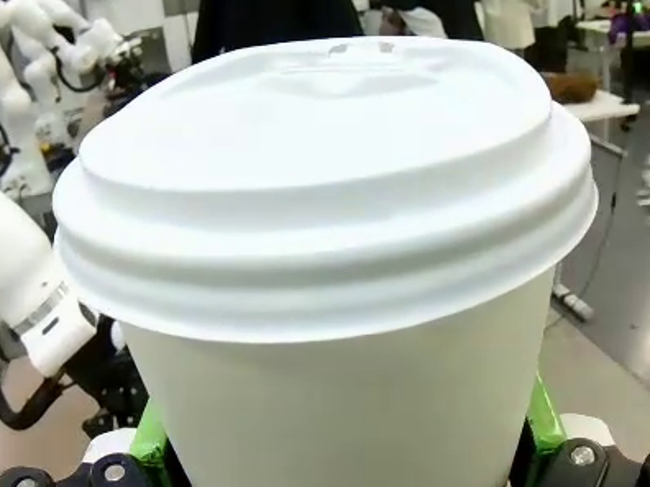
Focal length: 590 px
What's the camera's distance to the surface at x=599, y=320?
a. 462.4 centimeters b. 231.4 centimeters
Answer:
b. 231.4 centimeters
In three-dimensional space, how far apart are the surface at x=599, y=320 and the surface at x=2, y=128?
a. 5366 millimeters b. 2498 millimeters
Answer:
b. 2498 millimeters
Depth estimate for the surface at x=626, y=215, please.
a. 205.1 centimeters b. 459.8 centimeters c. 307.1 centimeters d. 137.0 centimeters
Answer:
c. 307.1 centimeters
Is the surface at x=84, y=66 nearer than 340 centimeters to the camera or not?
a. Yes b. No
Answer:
a. Yes
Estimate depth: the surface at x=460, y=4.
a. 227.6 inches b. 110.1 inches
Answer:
b. 110.1 inches
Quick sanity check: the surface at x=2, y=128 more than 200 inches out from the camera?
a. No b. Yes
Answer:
a. No
